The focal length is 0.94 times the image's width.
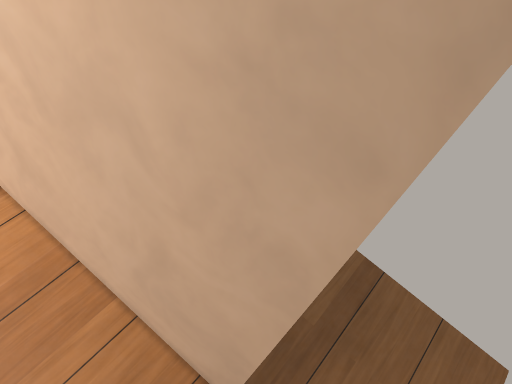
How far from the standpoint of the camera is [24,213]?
253.9 cm

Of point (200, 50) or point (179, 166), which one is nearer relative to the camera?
point (200, 50)

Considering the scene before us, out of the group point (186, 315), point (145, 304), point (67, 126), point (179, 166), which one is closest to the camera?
point (179, 166)

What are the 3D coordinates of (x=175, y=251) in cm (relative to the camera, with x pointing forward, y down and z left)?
(171.8, 21.2, 28.7)

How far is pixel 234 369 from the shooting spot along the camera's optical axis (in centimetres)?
198.3

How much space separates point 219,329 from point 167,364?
0.575 m

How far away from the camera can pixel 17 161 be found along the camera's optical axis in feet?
7.275

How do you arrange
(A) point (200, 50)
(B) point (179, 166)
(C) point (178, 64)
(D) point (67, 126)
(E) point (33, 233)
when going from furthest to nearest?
1. (E) point (33, 233)
2. (D) point (67, 126)
3. (B) point (179, 166)
4. (C) point (178, 64)
5. (A) point (200, 50)

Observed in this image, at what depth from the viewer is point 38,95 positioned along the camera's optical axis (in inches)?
67.25

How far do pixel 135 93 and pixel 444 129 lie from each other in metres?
0.845

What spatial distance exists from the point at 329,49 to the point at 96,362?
1889mm

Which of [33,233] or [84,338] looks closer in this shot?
[84,338]

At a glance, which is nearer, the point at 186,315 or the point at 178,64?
the point at 178,64

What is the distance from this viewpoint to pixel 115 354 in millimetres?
2239

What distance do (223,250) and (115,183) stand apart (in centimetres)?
49.8

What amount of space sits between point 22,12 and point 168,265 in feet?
3.195

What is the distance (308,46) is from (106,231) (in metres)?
1.402

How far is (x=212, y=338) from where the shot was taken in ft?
6.385

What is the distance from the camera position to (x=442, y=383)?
2570mm

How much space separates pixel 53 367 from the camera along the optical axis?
7.023 ft

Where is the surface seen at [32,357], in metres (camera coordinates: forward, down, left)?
(2.143, 0.736, 0.994)

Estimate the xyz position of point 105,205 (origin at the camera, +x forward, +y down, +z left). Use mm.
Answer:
(1875, 53, 586)

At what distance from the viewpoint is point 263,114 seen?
42.05 inches
